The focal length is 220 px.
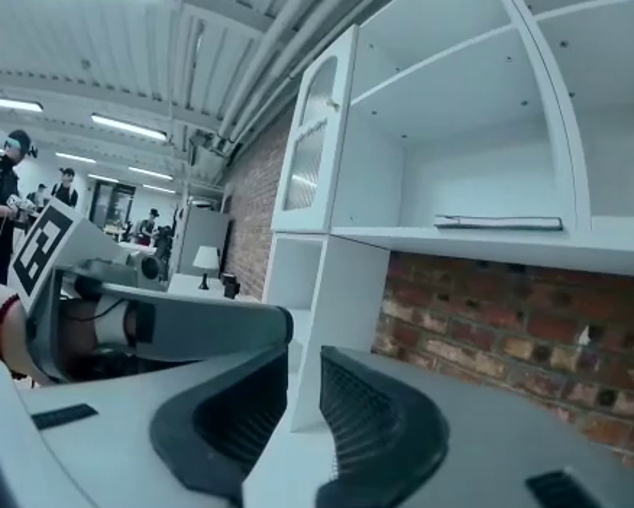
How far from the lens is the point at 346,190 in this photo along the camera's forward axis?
1.611ft

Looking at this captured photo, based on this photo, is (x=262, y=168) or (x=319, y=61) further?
(x=262, y=168)

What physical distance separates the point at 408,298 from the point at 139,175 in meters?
5.032

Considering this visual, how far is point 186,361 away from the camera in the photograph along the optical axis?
3.61 inches

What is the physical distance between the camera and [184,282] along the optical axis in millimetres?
1796

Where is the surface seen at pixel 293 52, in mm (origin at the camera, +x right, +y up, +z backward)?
(-149, 1354, -1143)

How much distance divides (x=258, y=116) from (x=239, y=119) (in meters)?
0.324

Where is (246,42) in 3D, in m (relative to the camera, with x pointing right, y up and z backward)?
(-0.598, 1.842, -1.383)

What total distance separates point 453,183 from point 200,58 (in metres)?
2.550

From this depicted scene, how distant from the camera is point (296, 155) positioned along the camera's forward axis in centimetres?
65.2

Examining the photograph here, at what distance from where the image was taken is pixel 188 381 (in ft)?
0.206

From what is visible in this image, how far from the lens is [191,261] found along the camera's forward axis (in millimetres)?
2318

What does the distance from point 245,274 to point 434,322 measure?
1.667m

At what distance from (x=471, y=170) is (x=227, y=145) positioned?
310.0 cm

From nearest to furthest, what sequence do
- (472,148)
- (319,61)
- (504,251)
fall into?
1. (504,251)
2. (472,148)
3. (319,61)

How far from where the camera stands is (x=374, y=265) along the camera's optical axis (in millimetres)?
563

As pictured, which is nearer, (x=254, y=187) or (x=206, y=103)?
(x=254, y=187)

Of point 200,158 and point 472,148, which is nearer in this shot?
point 472,148

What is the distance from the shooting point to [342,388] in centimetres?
9.2

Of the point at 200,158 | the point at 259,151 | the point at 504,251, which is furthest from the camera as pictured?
the point at 200,158

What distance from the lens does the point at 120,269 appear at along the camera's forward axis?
11.7 centimetres

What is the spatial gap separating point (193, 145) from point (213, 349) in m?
4.045

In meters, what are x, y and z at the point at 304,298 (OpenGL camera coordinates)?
(-0.043, -0.159, -0.767)
